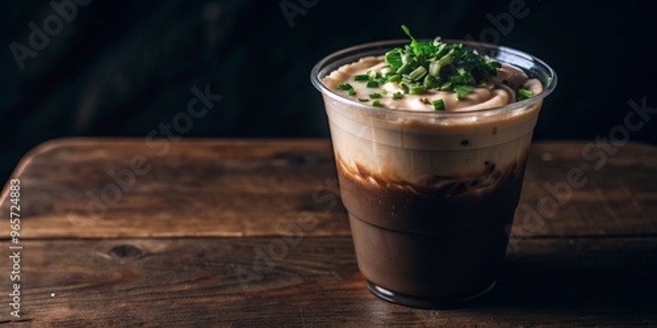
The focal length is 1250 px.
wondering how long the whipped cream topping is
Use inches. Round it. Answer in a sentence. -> The real-world length of the whipped cream topping comes to approximately 3 inches.
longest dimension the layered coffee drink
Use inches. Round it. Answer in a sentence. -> The maximum extent of the layered coffee drink is roughly 4 inches.
